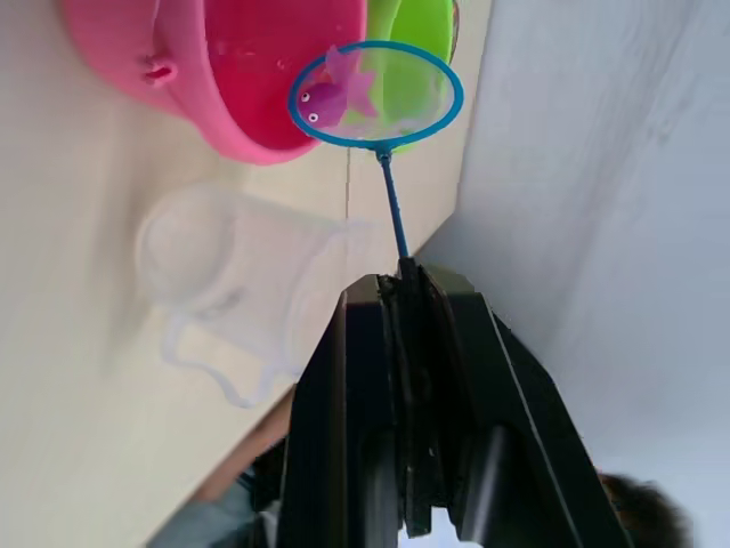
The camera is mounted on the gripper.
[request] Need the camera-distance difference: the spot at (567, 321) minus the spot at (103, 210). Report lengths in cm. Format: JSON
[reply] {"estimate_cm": 61.4}
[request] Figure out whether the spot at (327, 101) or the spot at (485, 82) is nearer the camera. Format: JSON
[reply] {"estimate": "spot at (327, 101)"}
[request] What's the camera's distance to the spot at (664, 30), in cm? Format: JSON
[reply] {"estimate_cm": 57.8}
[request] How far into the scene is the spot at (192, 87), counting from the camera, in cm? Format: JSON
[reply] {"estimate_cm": 16.0}
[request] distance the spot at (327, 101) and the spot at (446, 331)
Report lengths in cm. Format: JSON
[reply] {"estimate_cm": 15.0}
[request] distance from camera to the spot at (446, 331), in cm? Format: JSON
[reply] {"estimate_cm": 6.7}
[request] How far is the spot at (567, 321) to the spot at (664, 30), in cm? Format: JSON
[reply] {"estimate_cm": 50.0}
